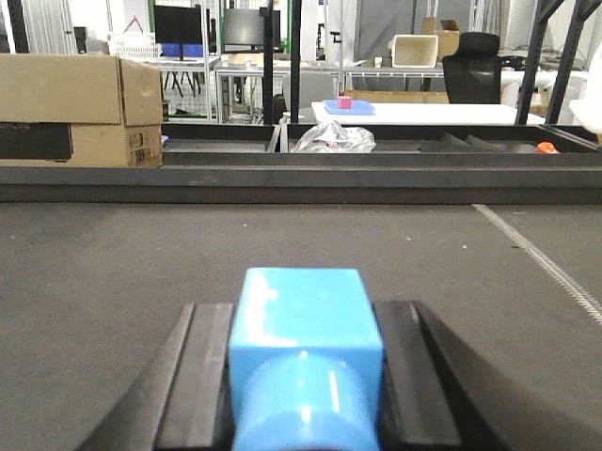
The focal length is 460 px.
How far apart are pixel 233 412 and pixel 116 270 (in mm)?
690

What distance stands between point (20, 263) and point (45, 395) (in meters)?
0.327

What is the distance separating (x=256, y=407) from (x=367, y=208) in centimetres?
90.0

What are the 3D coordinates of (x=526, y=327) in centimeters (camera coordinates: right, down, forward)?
(28.4, 14.8, 59.1)

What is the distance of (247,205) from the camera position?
97.2cm

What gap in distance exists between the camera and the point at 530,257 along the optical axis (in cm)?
76.7

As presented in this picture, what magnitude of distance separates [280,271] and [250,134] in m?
1.697

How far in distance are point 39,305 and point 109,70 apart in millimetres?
488

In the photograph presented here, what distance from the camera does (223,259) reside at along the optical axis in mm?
749

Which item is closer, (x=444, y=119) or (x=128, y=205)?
(x=128, y=205)

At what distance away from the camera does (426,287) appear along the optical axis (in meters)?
0.677

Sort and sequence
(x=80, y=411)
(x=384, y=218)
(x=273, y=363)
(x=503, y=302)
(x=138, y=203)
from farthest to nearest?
(x=138, y=203) → (x=384, y=218) → (x=503, y=302) → (x=80, y=411) → (x=273, y=363)

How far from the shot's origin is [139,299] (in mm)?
641

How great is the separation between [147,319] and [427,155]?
0.852 m

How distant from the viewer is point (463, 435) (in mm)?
76

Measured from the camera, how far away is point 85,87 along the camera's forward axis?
36.00 inches

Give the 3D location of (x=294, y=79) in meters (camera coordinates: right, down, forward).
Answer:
(-0.023, -0.538, 1.911)

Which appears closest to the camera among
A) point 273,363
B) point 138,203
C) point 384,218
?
point 273,363

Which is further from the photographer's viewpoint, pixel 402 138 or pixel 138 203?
pixel 402 138

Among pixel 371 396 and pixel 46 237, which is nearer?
pixel 371 396

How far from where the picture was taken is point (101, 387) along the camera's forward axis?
1.596 feet

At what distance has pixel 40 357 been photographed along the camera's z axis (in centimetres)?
52.9

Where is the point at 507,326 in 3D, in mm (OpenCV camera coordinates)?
(262, 147, 593)
